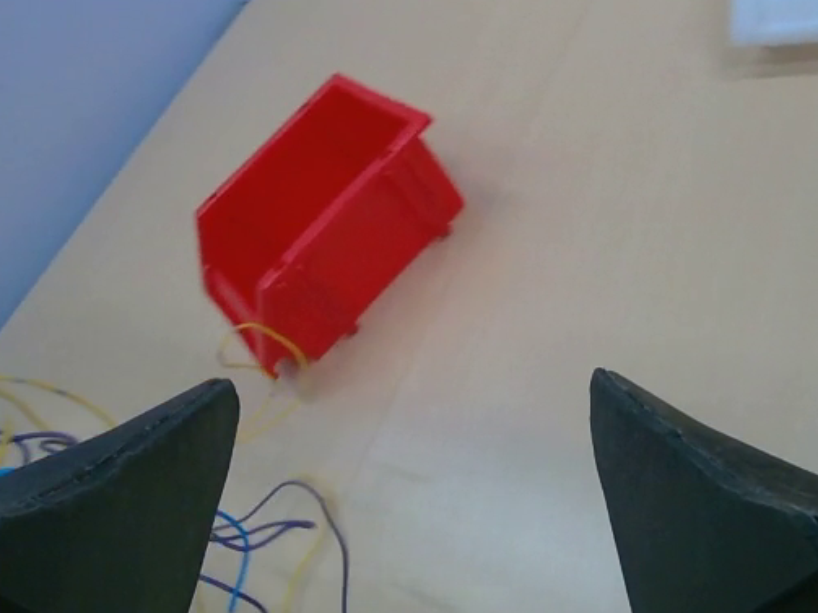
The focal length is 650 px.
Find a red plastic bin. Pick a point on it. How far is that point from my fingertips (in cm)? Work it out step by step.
Where the fingertips would meet: pixel (411, 388), depth: about 14.9 cm
Red plastic bin: pixel (342, 199), depth: about 37.0 cm
Forward = object depth - fingertip depth = 37.0 - 14.9 = 22.1 cm
Right of the fingertips: about -4.7 cm
Down from the fingertips: about -8.0 cm
Straight-line distance = sqrt(forward^2 + right^2 + down^2) = sqrt(22.1^2 + (-4.7)^2 + (-8.0)^2) = 24.0 cm
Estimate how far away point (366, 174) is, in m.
0.37
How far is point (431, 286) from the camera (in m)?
0.41
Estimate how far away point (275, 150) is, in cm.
44.7
